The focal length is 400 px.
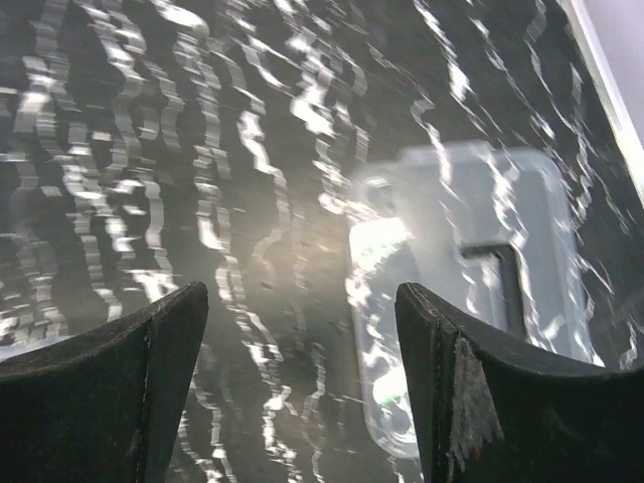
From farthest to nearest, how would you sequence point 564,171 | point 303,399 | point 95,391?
point 564,171 > point 303,399 > point 95,391

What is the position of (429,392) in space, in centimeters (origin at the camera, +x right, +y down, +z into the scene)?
(2.9, 4.1, 10.8)

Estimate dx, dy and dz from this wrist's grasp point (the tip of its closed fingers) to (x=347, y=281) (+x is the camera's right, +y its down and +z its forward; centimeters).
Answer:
(2.8, 1.2, 16.3)

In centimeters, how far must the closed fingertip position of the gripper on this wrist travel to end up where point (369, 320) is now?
17.1

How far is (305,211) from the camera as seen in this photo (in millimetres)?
317

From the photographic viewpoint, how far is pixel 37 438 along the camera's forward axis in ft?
0.192

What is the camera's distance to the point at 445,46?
33.3 cm

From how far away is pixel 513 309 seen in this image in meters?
0.311

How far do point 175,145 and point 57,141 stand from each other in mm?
97

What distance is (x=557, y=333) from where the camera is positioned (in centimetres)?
30.9

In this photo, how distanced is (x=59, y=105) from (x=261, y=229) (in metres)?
0.198

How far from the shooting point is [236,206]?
31.7cm

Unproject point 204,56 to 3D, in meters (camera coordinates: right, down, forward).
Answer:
(-0.099, -0.158, 0.330)

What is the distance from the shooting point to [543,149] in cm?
32.5

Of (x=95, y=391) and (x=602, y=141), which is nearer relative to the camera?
(x=95, y=391)

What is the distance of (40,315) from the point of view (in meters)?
0.306

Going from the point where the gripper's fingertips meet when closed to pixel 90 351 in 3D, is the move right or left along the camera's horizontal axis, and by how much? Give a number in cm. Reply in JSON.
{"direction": "left", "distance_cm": 3.9}

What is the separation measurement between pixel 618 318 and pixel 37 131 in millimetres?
493

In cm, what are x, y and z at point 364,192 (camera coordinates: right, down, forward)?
(3.4, -4.2, 31.9)

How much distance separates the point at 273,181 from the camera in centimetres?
31.9

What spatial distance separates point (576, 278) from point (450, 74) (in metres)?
0.195

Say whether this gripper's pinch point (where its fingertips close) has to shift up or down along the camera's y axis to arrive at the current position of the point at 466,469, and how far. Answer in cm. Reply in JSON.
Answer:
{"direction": "down", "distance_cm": 3.1}

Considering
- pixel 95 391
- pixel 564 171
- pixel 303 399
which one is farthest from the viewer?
pixel 564 171

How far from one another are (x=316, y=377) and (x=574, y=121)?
0.298 metres

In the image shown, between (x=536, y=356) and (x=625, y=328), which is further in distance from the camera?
(x=625, y=328)

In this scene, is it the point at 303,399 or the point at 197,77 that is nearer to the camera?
the point at 303,399

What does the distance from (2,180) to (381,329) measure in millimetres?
327
